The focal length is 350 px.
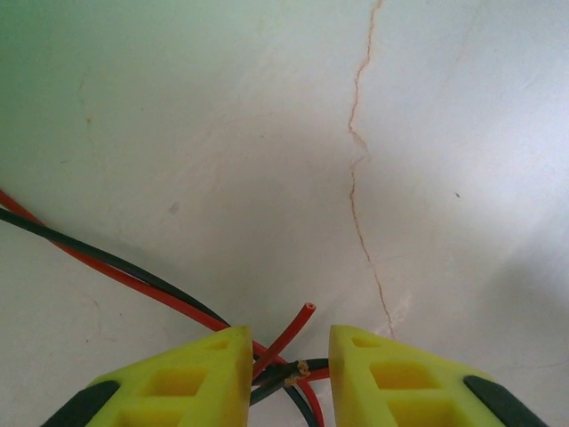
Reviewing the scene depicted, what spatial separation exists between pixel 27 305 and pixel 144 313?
1.51 inches

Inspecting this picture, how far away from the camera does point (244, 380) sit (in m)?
0.08

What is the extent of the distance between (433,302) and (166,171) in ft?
0.36

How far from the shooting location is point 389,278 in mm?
132

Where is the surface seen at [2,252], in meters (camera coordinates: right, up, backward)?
(-0.094, -0.013, -0.115)

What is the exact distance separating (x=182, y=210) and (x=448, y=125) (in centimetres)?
10.4

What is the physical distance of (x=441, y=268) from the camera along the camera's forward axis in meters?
0.13

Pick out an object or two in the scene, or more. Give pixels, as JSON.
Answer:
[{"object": "red cable", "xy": [132, 281]}, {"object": "black cable", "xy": [106, 258]}]

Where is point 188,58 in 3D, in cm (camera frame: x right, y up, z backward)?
(-3.4, 5.4, -12.2)

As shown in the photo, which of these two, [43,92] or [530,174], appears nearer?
[43,92]

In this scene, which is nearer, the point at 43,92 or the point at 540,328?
the point at 43,92

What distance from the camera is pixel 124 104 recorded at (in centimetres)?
11.9

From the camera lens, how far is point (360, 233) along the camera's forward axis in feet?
0.43

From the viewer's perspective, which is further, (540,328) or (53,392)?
(540,328)

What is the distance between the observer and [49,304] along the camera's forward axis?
0.12 meters

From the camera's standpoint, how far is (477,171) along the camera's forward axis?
0.14m

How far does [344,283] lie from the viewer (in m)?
0.13

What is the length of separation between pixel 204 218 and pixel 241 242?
0.01 metres
